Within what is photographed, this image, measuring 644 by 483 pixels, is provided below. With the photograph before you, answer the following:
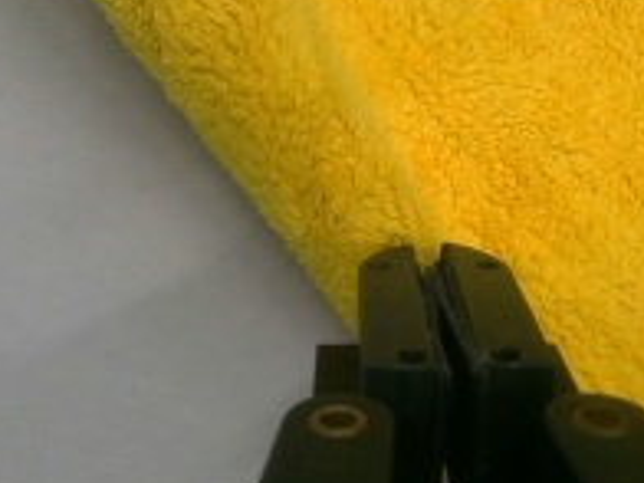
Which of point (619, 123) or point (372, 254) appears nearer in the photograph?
point (372, 254)

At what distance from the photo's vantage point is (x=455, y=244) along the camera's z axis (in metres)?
0.101

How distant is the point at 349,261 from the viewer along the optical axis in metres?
0.101

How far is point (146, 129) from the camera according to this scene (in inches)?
5.22

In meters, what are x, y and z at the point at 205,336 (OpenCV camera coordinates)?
(-0.019, 0.016, 0.120)

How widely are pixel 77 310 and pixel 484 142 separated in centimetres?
7.3

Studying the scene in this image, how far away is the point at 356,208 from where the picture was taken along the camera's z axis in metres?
0.101

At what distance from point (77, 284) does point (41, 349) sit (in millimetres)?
12

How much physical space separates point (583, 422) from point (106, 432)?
2.93 inches

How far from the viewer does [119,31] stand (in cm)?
10.6

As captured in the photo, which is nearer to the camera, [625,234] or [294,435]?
[294,435]

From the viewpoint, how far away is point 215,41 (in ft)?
0.346

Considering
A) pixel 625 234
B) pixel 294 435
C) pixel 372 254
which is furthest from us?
pixel 625 234

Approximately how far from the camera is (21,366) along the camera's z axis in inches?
4.48

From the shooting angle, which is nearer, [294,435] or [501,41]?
[294,435]

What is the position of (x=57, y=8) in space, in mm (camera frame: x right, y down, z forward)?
(-50, -44, 139)

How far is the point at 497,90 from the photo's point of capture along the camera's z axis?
125 millimetres

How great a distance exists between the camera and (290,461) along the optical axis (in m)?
0.064

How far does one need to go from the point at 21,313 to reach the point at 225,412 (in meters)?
0.036

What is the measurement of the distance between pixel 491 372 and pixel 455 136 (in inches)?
2.17

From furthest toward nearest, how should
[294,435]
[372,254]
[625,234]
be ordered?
1. [625,234]
2. [372,254]
3. [294,435]

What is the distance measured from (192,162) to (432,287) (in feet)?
0.183

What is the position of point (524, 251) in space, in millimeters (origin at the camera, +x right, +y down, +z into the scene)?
(32, 2, 113)
